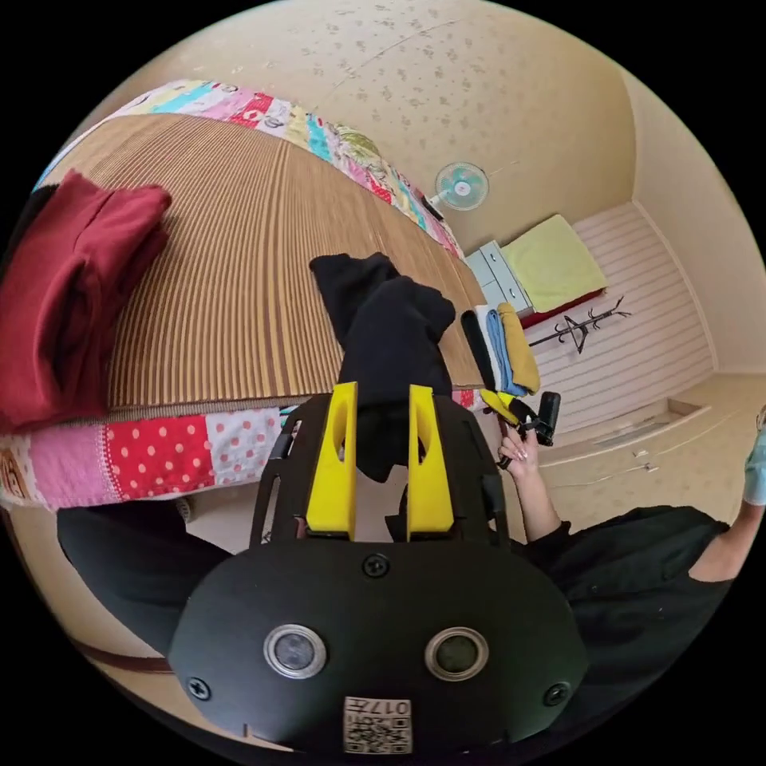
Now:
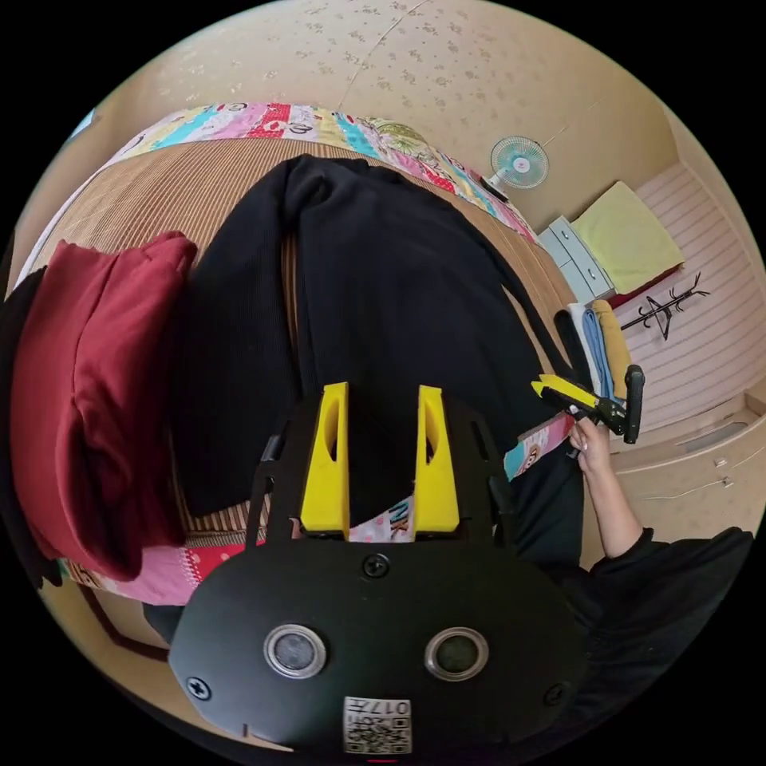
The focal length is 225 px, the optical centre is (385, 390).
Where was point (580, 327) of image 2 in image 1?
[484, 325]
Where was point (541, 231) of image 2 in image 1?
[471, 253]
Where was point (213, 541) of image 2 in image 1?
[129, 416]
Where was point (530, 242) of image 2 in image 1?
[453, 256]
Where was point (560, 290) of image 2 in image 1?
[472, 297]
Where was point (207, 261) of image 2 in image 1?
[177, 213]
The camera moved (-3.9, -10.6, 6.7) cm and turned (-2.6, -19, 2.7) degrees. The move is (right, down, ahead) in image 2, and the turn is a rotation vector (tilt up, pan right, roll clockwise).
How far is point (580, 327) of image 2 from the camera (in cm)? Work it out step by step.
Match in image 1: (484, 325)
Lens distortion: too large to triangulate
Depth by eye ≈ 59.5 cm
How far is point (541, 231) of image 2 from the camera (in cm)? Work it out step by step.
Match in image 1: (471, 253)
Lens distortion: too large to triangulate
Depth by eye ≈ 173.7 cm
